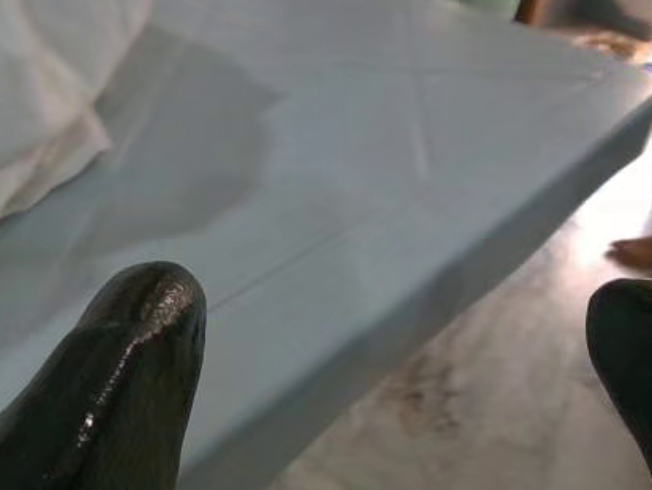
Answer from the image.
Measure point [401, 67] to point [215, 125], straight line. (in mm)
124
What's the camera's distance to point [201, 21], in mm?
363
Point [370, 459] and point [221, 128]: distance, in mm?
853
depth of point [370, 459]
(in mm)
1017
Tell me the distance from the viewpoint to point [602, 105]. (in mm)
339
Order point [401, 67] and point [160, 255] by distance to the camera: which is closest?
point [160, 255]
